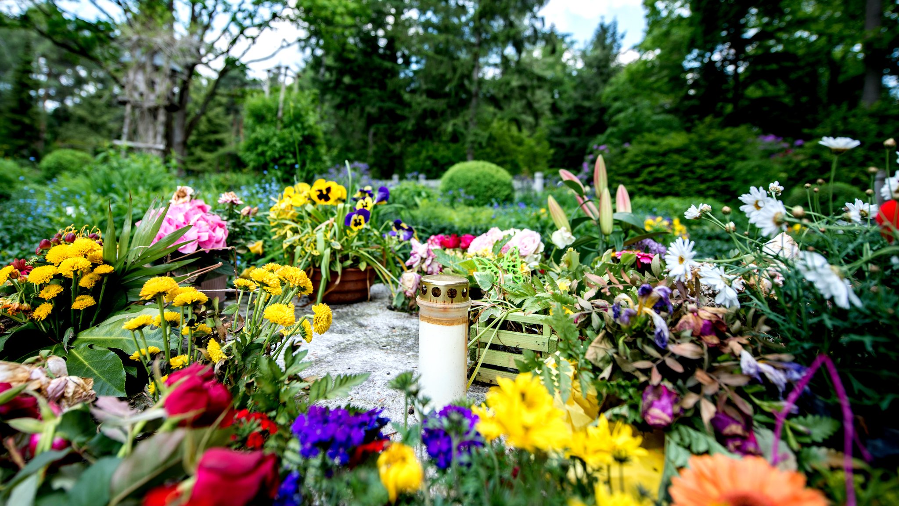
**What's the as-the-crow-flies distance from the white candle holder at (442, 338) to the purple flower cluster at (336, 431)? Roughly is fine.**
I get 23cm.

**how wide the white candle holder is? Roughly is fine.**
Around 7cm across.

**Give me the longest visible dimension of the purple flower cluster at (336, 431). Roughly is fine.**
About 9cm, I think.

